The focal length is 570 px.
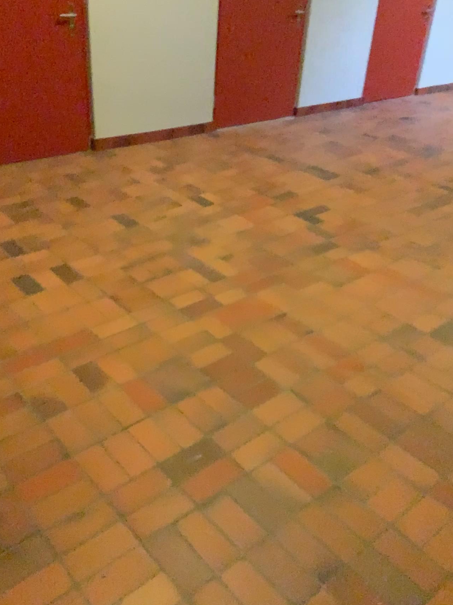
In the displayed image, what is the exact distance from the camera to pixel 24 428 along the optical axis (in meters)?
1.95

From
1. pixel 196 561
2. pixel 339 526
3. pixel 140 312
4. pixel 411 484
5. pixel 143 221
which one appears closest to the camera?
pixel 196 561

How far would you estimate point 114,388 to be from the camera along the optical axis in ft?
7.10

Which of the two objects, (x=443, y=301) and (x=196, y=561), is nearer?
(x=196, y=561)

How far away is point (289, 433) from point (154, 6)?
3782 millimetres

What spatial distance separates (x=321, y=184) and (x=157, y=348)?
2.46 m

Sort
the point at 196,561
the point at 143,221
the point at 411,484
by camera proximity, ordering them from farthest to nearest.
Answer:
the point at 143,221 → the point at 411,484 → the point at 196,561

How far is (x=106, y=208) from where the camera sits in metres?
3.65

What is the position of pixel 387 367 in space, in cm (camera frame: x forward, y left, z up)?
(240, -67, -27)

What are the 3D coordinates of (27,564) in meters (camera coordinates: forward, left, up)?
(1.53, 0.53, -0.70)

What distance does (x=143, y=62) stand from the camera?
4.59 metres

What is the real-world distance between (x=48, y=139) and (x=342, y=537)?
374 cm

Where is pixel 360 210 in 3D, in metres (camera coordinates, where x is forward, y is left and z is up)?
(3.91, -0.92, 0.63)

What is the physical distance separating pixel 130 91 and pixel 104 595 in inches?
159

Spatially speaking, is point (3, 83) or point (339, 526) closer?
point (339, 526)

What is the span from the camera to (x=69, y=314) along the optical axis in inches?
102

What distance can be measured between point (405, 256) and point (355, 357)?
3.71ft

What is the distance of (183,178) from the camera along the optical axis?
423cm

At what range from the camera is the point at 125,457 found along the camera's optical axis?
187 centimetres

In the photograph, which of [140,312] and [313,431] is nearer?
[313,431]

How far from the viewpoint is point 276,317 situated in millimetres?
2674

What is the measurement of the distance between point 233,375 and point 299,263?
1.09 meters

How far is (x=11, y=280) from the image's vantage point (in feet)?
9.20
